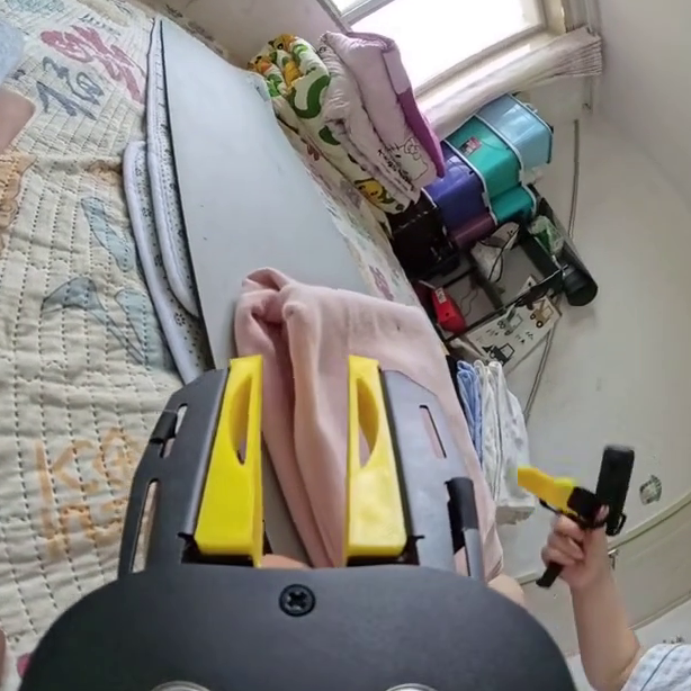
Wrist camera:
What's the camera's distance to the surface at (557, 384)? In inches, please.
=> 96.0 inches
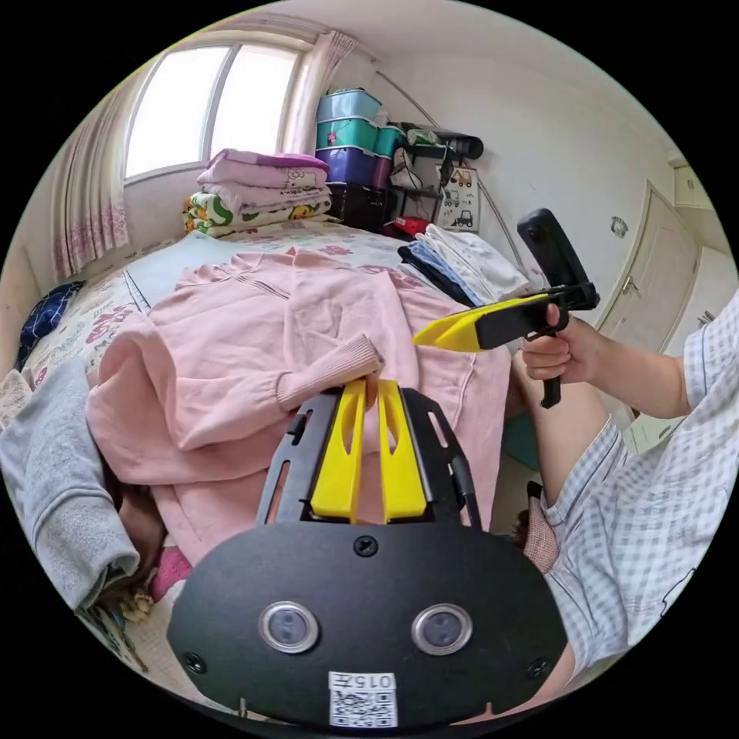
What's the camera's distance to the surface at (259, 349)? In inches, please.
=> 13.5 inches
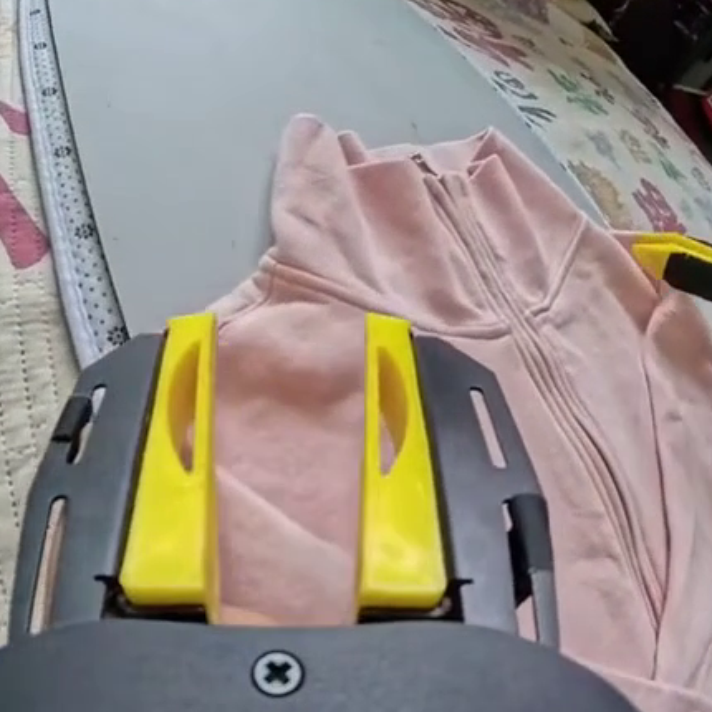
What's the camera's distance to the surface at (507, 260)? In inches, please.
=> 14.4 inches
